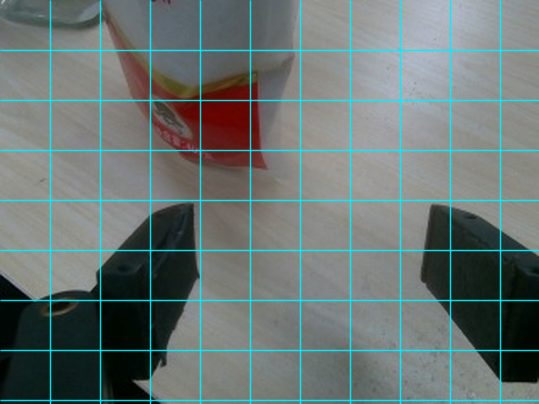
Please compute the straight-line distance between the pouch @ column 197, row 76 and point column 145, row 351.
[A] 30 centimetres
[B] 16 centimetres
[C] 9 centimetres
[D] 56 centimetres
[C]
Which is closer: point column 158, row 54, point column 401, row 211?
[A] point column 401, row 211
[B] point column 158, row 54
[B]
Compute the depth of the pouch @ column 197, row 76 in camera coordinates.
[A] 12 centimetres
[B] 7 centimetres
[A]
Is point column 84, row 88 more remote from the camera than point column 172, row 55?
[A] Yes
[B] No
[A]
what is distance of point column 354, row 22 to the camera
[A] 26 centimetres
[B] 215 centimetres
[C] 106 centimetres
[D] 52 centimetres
[A]
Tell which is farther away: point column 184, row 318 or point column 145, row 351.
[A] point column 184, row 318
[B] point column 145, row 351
[A]
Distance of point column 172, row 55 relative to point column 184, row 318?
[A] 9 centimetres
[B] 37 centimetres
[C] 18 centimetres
[A]
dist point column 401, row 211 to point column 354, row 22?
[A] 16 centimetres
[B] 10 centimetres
[A]
